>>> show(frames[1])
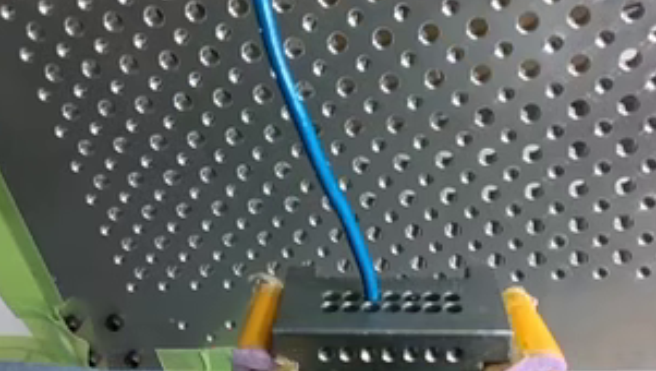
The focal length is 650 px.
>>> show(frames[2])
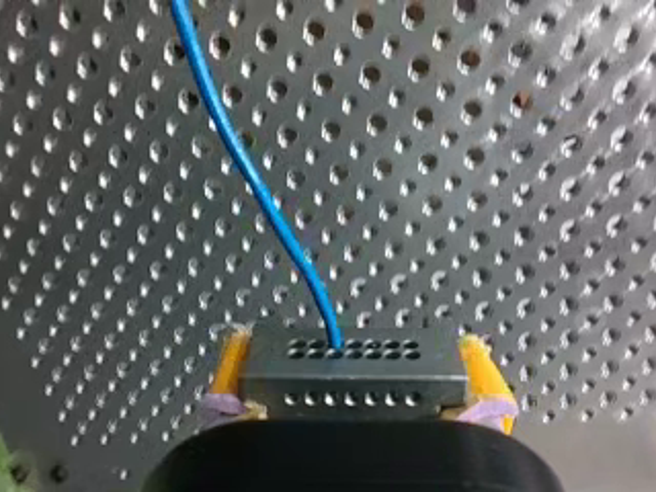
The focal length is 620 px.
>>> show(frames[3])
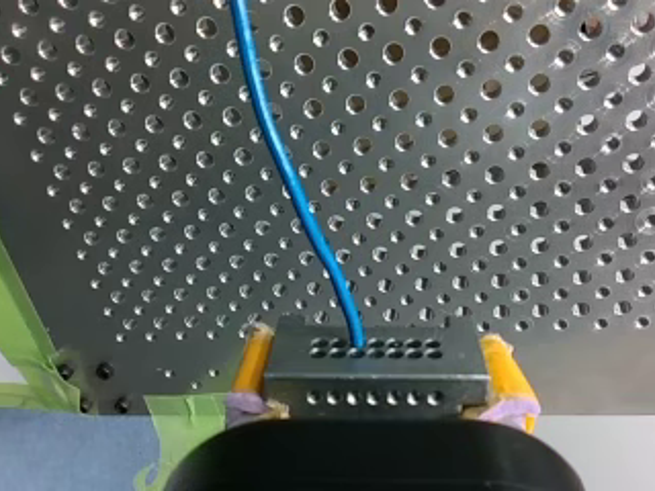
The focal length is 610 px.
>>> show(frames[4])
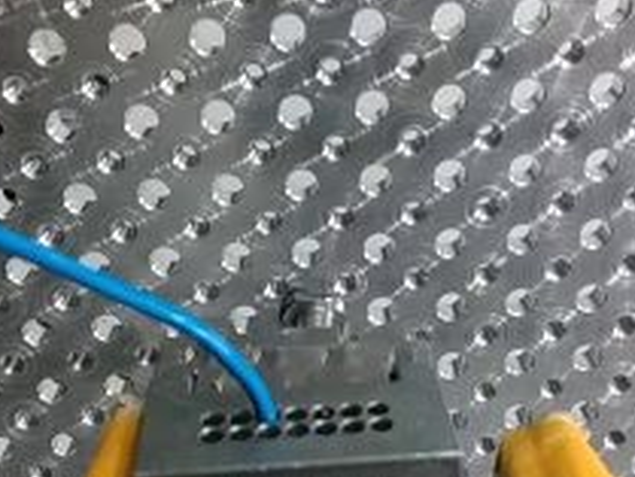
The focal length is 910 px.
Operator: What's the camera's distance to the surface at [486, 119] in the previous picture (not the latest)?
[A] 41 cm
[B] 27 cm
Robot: B
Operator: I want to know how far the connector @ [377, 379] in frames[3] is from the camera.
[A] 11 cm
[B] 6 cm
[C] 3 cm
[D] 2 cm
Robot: A
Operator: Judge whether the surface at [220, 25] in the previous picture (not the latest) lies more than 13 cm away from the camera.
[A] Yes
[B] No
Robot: A
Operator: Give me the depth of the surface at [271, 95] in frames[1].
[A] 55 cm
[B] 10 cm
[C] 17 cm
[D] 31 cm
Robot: D
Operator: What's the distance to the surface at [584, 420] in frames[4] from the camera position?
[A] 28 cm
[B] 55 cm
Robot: A
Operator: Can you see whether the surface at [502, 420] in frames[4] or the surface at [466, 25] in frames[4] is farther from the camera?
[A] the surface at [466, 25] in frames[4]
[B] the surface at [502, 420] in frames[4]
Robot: B
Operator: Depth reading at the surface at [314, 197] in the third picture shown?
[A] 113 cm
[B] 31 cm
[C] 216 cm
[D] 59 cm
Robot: B
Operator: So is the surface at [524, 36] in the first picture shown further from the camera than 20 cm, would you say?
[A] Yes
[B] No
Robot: A
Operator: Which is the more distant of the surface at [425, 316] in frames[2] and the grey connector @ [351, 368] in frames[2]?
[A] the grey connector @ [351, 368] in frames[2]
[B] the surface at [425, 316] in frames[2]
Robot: B
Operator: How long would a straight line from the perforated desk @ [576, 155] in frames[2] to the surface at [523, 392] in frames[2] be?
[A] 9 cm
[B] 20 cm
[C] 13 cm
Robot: C
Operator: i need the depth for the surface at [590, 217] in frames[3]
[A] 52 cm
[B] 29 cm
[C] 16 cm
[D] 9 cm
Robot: B
